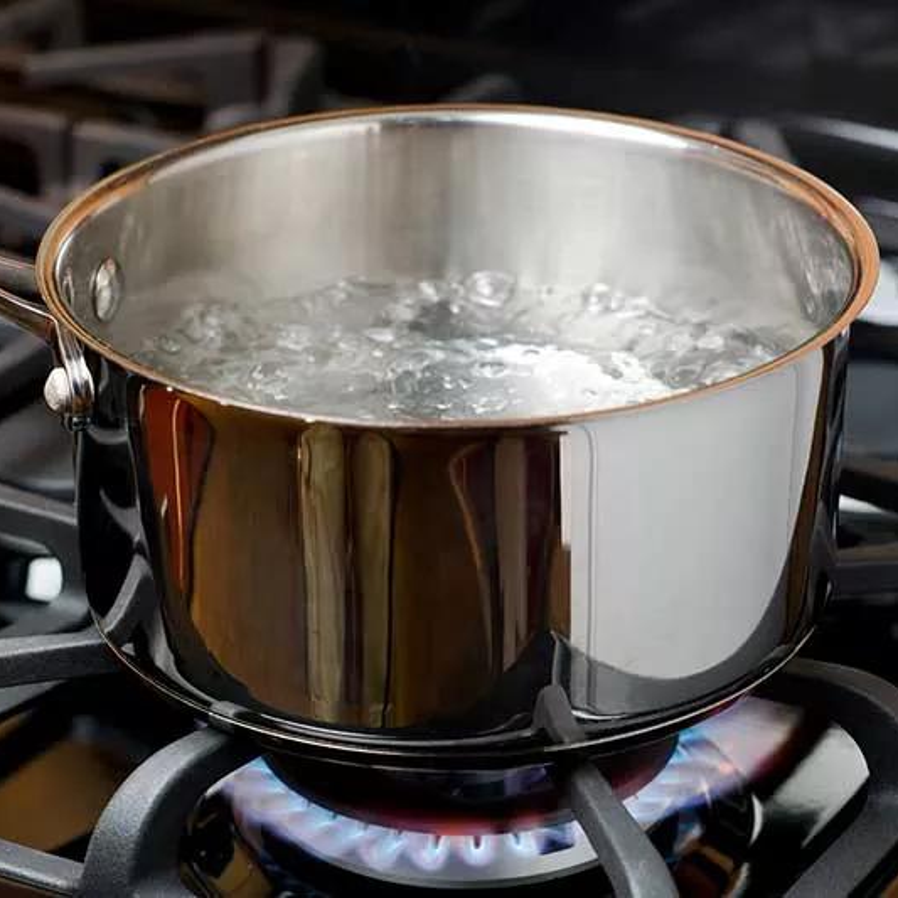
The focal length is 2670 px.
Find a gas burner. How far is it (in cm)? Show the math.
Location: (487, 846)
Opposite edges: (240, 836), (755, 816)
Apparent size = √((755 − 240)² + (836 − 816)²) = 515 px
Actual size ≈ 13.0 cm
Depth = focal length × actual size / apparent size = 2670 × 13.0 / 515 = 67.4 cm
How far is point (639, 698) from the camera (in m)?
0.635
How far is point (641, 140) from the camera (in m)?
0.765
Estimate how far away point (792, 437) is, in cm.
62.9
